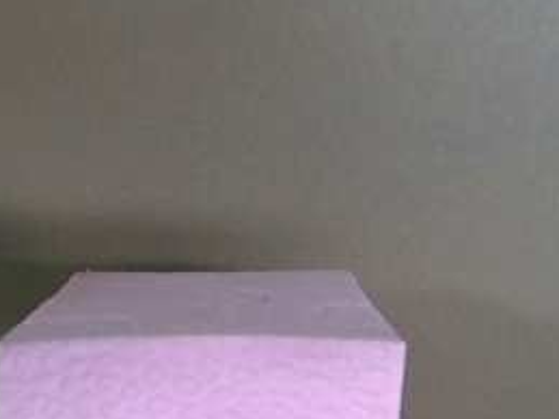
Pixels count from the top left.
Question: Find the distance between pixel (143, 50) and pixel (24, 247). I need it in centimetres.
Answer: Best guess: 7.3 cm.

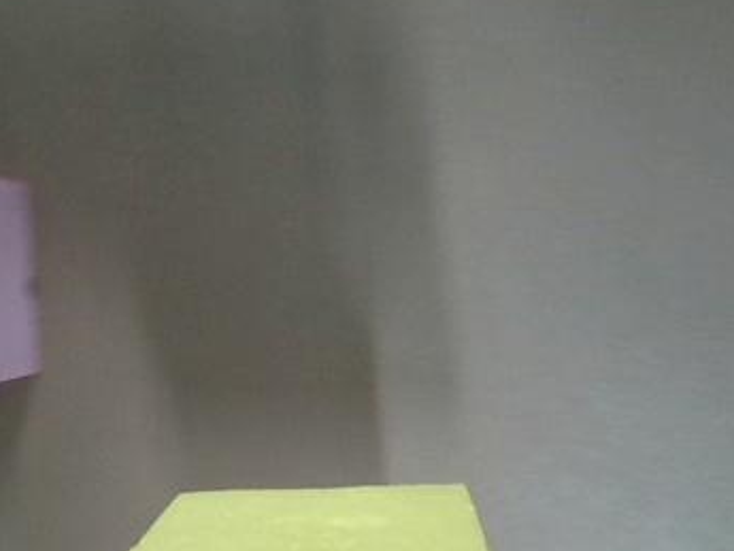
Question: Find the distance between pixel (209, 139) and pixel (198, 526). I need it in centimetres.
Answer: Best guess: 14.7 cm.

